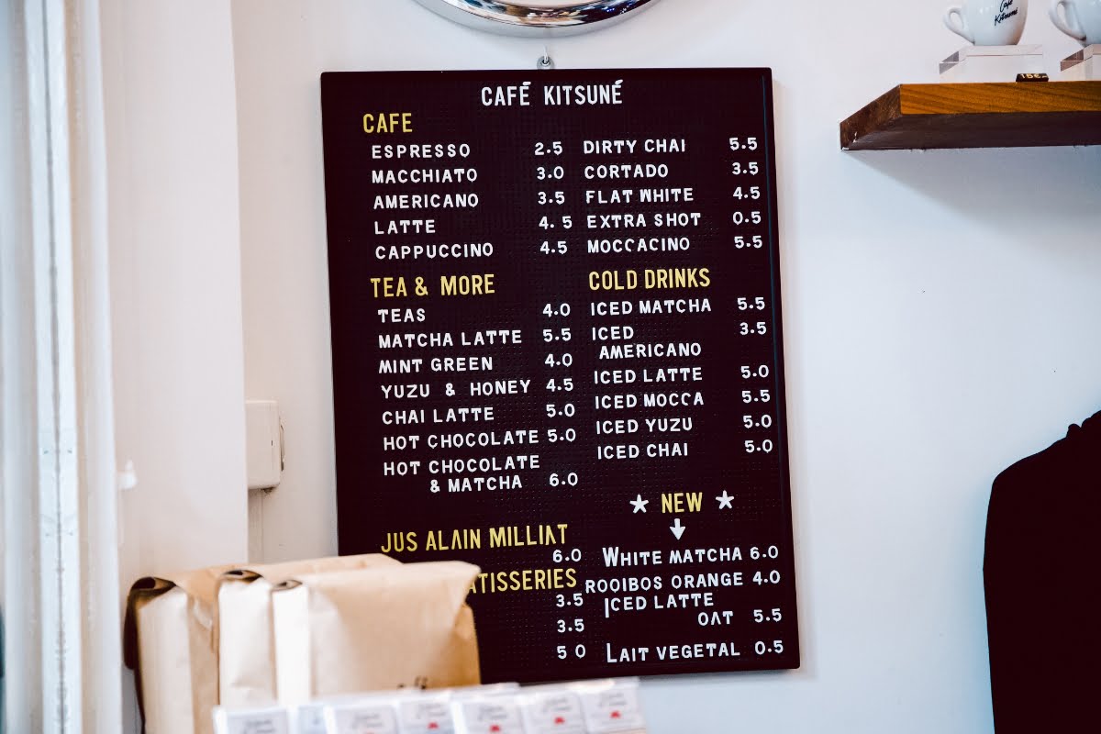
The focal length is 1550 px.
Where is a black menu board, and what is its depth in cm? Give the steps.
Position in the image: (568, 356)
Edges: (489, 73), (651, 672)
Size in pixels = sqrt((651 - 489)^2 + (672 - 73)^2) = 621 px
True size: about 65.1 cm
Depth = focal length * true size / size in pixels = 1550 * 65.1 / 621 = 162.5 cm
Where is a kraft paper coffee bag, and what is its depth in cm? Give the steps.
Position in the image: (375, 629)
Edges: (276, 643), (472, 618)
Size in pixels = sqrt((472 - 276)^2 + (643 - 618)^2) = 198 px
True size: about 15.2 cm
Depth = focal length * true size / size in pixels = 1550 * 15.2 / 198 = 119.0 cm
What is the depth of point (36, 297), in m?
1.259
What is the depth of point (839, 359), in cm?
166.9
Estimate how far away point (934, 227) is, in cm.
168.1
